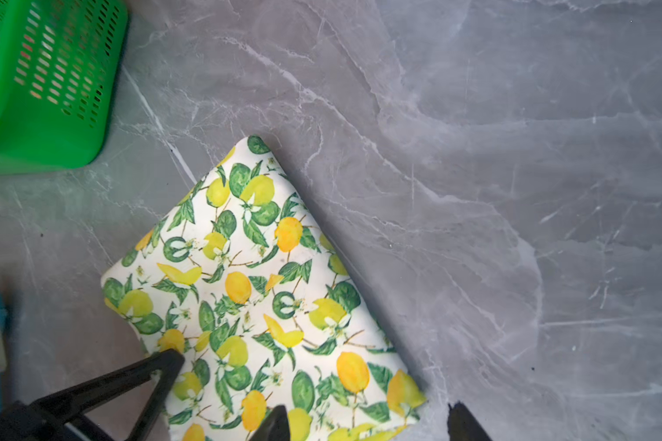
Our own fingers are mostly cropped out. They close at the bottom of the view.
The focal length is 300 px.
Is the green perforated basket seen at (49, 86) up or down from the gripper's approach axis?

up

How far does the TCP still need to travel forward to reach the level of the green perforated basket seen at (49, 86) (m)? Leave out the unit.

0.238

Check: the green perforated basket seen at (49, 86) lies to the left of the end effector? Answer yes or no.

yes

